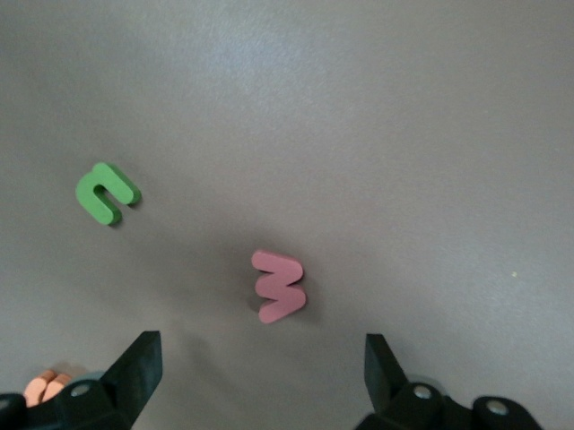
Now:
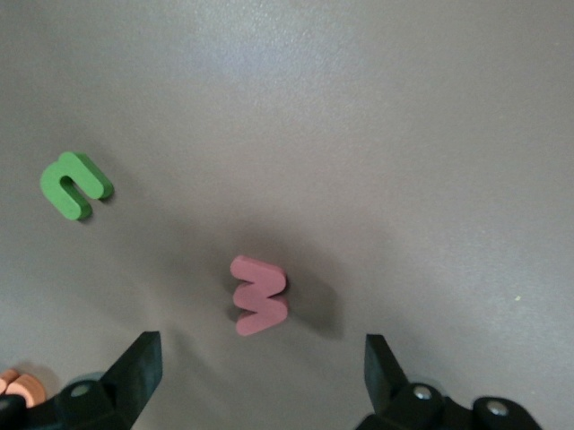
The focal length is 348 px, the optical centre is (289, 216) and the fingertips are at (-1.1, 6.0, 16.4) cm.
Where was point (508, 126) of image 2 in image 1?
[493, 119]
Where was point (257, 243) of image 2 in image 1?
[274, 237]
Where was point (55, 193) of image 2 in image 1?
[89, 200]
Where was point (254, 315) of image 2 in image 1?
[275, 303]
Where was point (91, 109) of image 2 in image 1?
[119, 124]
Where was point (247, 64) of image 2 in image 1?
[258, 77]
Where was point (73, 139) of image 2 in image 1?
[104, 151]
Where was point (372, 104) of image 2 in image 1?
[371, 106]
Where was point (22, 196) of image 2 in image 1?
[58, 205]
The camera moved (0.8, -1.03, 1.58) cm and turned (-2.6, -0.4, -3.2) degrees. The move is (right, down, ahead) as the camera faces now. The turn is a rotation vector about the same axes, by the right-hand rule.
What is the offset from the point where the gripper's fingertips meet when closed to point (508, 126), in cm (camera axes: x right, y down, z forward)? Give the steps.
Same point in image 1: (493, 119)
Lens distortion: small
With the camera's turn undone = (493, 119) rotated by (2.6, 0.4, 3.2) degrees = (505, 113)
Shift in y = 113 - 126 = -13 px
Pixels from centre = 113 - 216 = -103 px
Depth = (focal length · move down - pixels from centre · move ahead) / shift = (348 · (-1.03) - (-103) · 1.58) / (-13) = (-358.44 - (-162.74)) / (-13) = -195.7 / (-13) = 15.1 cm
Right of the camera ≈ 9.7 cm
Down from the camera ≈ -3.9 cm
From the fingertips = (right, down, depth) - fingertips = (9.7, -3.9, 15.1) - (-1.1, 6.0, 16.4) = (10.8, -9.9, -1.3) cm
Between the fingers? no
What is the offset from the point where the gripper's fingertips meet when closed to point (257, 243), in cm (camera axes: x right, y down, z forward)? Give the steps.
Same point in image 1: (274, 237)
Lens distortion: small
With the camera's turn undone = (274, 237) rotated by (2.6, 0.4, 3.2) degrees = (276, 220)
Shift in y = 220 - 243 = -23 px
Pixels from centre = 220 - 216 = 4 px
Depth = (focal length · move down - pixels from centre · move ahead) / shift = (348 · (-1.03) - 4 · 1.58) / (-23) = (-358.44 - 6.32) / (-23) = -364.76 / (-23) = 15.9 cm
Right of the camera = (x - centre x) · depth / focal length = (257 - 289) · 15.9 / 348 = -1.5 cm
Down from the camera = (y - centre y) · depth / focal length = (243 - 216) · 15.9 / 348 = 1.2 cm
From the fingertips = (right, down, depth) - fingertips = (-1.5, 1.2, 15.9) - (-1.1, 6.0, 16.4) = (-0.4, -4.8, -0.5) cm
Between the fingers? no
